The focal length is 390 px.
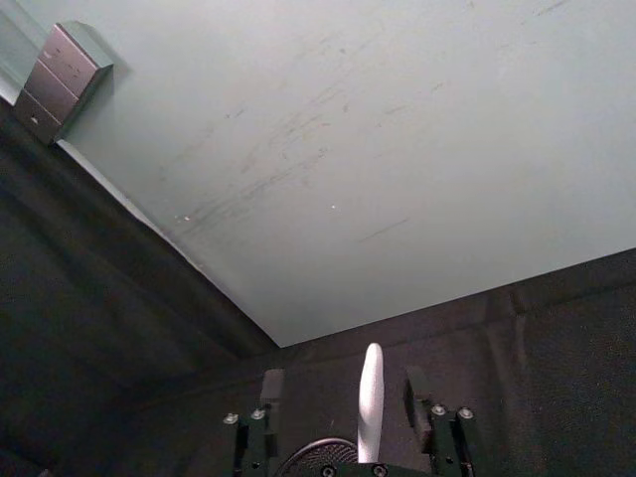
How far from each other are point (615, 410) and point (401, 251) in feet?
1.724

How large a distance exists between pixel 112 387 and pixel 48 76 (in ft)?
2.133

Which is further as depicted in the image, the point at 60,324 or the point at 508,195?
the point at 60,324

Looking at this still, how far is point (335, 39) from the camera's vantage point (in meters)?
0.565

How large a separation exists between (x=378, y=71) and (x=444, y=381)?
44.1cm

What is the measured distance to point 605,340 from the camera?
0.919 feet

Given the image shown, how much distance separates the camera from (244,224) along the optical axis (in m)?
0.837

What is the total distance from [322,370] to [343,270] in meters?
0.399

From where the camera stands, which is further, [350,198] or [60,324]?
[60,324]

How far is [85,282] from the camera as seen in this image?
84.6 cm

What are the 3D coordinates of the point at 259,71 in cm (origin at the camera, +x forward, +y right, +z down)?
(62.5, -9.2, -27.0)

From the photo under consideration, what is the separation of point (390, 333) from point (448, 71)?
1.237 feet

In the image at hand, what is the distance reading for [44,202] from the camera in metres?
0.808

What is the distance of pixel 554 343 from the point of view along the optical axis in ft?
0.991

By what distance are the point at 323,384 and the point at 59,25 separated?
687mm

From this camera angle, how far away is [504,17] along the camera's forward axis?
494mm

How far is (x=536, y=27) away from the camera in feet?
1.613

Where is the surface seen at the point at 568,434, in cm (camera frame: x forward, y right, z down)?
(25.4, 16.5, 12.8)

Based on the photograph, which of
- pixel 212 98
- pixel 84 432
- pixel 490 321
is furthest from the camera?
pixel 84 432

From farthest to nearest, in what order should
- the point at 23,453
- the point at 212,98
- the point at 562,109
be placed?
the point at 23,453, the point at 212,98, the point at 562,109

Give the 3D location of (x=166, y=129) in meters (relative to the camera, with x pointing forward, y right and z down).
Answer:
(0.744, -0.288, -0.209)

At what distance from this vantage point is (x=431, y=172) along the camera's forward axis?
64.8 centimetres

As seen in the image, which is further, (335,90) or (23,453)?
(23,453)
